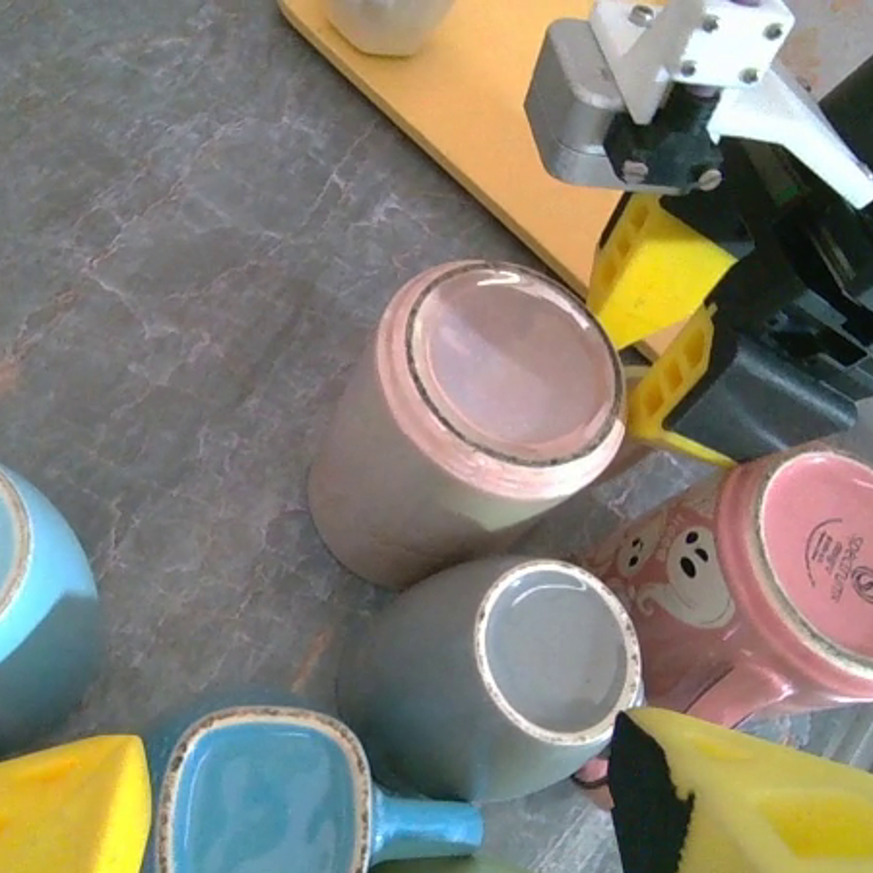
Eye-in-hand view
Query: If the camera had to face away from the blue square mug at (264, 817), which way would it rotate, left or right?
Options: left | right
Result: right
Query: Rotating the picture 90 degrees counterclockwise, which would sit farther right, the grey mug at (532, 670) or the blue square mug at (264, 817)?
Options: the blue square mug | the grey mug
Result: the blue square mug
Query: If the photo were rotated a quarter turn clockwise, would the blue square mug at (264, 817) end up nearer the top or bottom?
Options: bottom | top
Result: top
